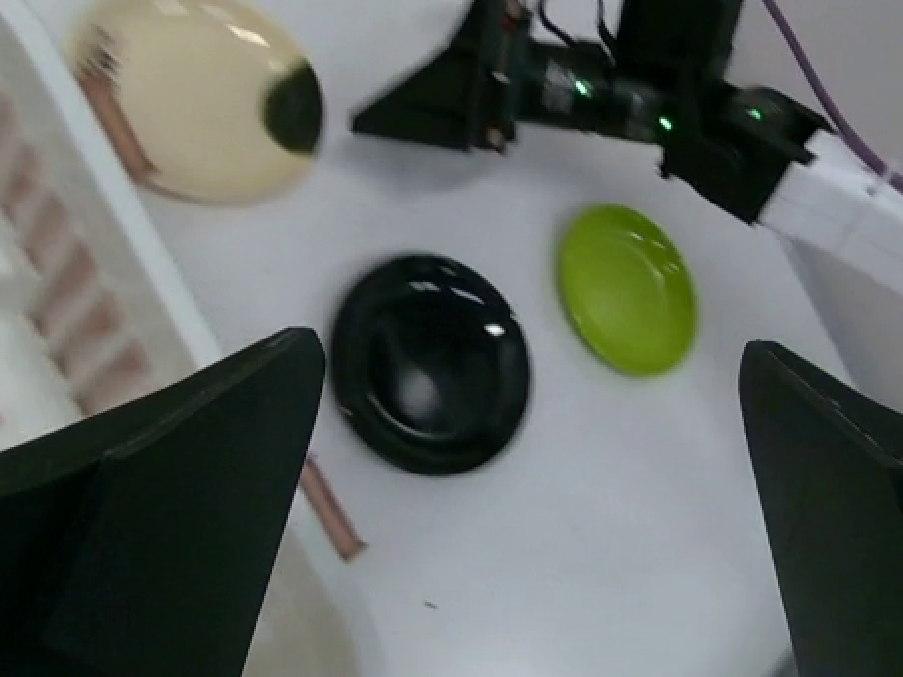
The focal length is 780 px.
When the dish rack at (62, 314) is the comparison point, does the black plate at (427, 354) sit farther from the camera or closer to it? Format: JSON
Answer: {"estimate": "farther"}
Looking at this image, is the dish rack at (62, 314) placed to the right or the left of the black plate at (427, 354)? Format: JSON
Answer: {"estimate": "left"}
